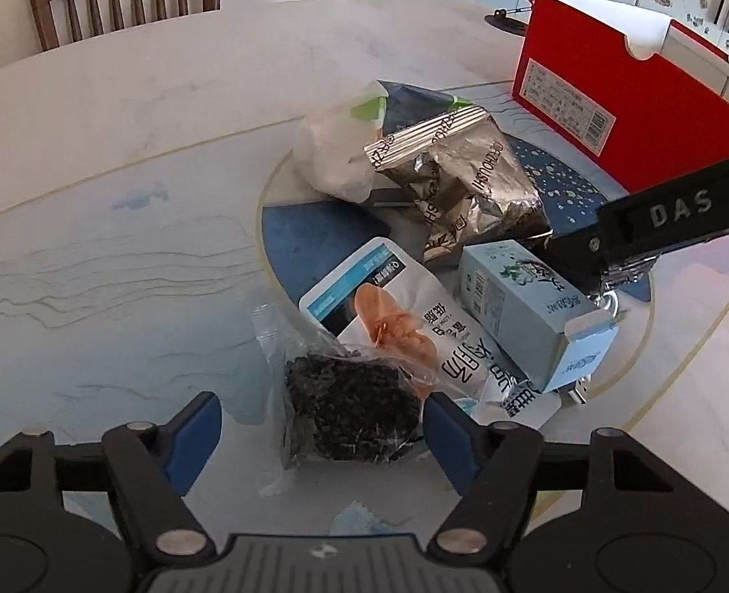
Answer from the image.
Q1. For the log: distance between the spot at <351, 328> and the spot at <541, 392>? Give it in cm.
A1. The distance is about 8.2 centimetres.

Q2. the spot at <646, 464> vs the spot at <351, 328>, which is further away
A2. Probably the spot at <351, 328>.

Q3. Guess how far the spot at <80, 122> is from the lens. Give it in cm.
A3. Somewhere near 31.0 centimetres.

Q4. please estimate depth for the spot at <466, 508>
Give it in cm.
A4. 7.0 centimetres.

